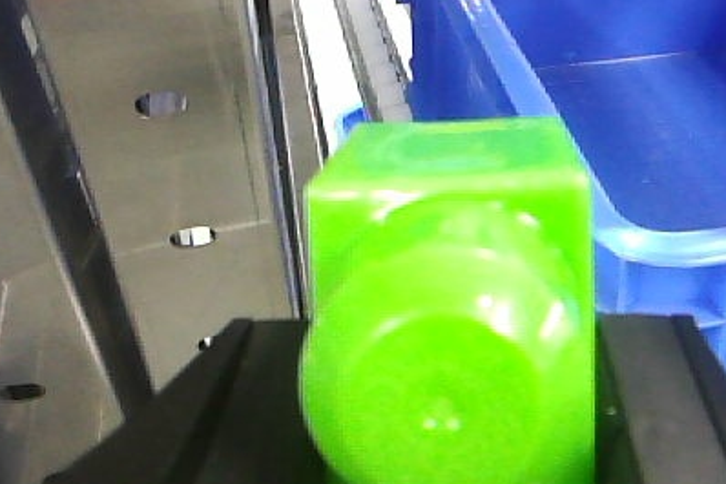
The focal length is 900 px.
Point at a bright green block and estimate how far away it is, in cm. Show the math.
Location: (449, 366)
Edge pixels: (312, 328), (593, 328)
Size in pixels = 593 - 312 = 281 px
Physical size ≈ 2.9 cm
Distance from the camera = focal length × physical size / size in pixels = 900 × 2.9 / 281 = 9.3 cm
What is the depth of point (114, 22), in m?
0.220
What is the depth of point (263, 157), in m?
0.252
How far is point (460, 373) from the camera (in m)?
0.086
